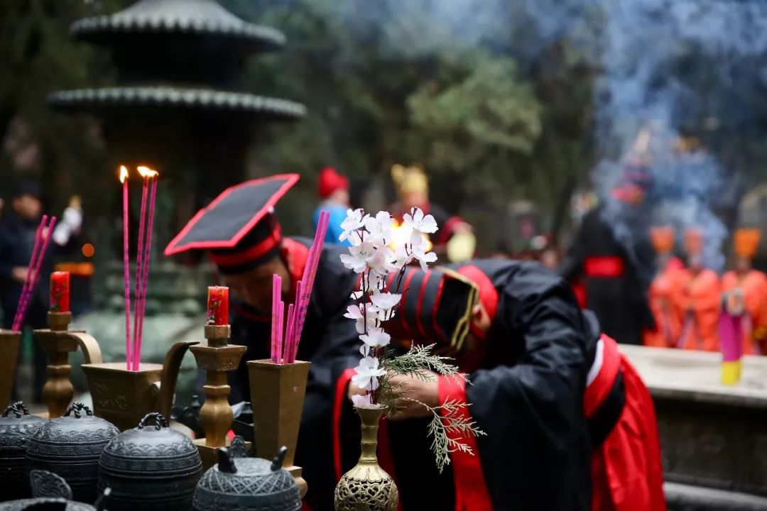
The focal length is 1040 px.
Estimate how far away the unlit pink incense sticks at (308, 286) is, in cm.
238.7
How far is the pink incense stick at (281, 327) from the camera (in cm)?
232.2
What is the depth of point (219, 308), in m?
2.385
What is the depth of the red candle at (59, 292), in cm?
294.9
